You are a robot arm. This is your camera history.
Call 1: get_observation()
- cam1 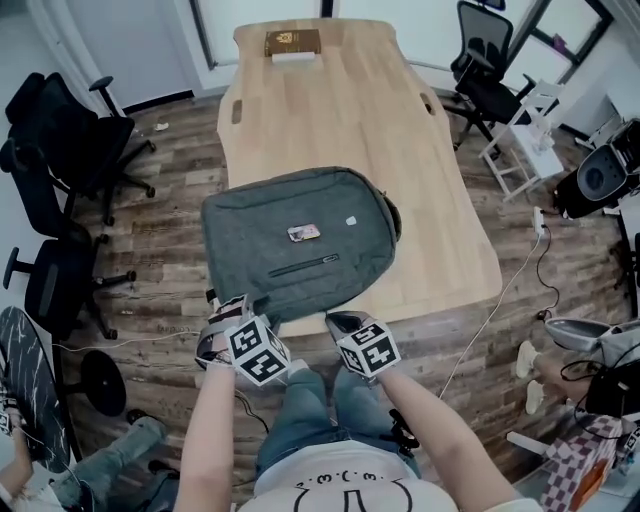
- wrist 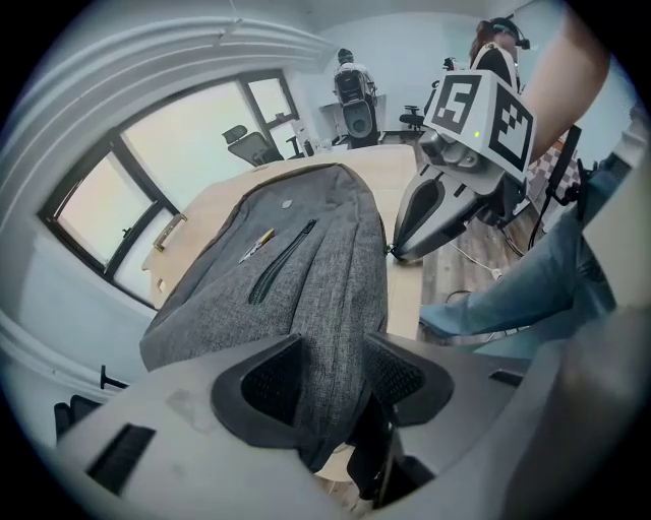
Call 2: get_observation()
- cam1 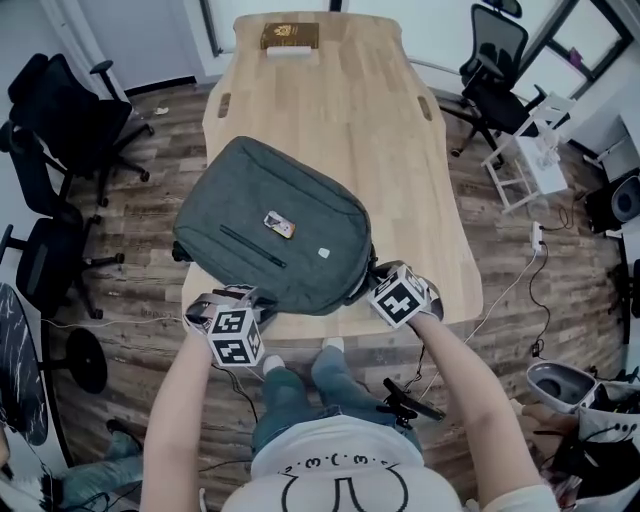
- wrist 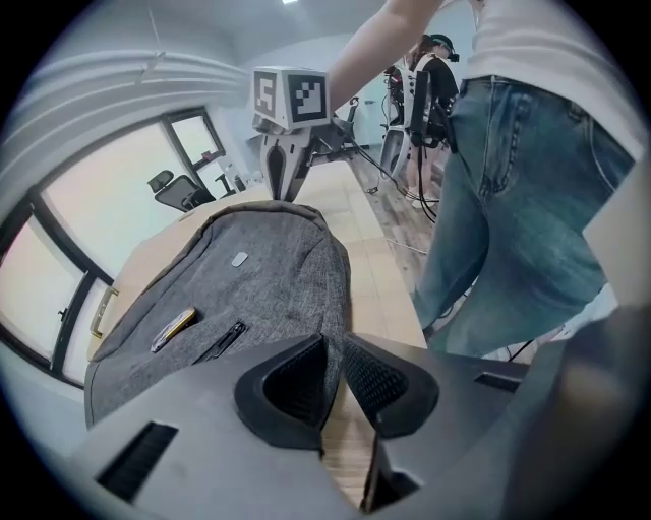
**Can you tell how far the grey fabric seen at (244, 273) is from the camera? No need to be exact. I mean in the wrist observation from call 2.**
173 millimetres.

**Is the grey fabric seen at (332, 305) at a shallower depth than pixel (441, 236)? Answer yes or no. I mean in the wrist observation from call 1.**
Yes.

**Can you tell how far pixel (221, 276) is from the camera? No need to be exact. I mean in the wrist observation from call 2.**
176 millimetres.

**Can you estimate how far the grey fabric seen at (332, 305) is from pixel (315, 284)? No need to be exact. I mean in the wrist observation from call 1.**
22 millimetres.

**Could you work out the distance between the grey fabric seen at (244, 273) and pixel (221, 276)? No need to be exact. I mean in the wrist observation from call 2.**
38 millimetres.

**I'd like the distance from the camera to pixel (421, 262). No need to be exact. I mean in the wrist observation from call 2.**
1005 millimetres.

